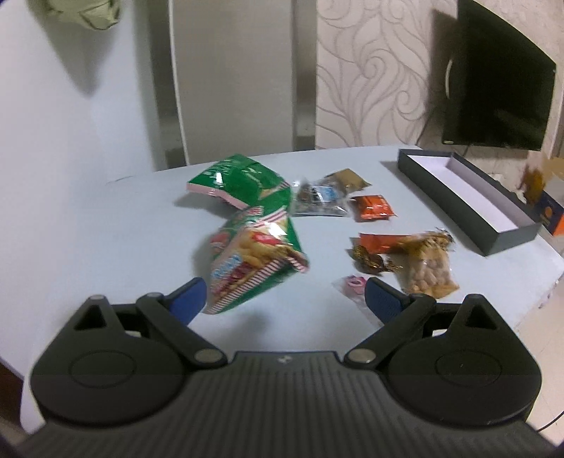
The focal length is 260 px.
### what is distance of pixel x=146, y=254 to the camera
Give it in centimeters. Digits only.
31.6

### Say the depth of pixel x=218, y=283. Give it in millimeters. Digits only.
239

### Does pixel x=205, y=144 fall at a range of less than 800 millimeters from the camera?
Yes.

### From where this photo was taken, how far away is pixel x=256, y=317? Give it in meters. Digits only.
0.243

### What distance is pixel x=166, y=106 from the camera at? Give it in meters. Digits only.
0.536

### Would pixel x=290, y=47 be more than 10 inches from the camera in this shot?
Yes.

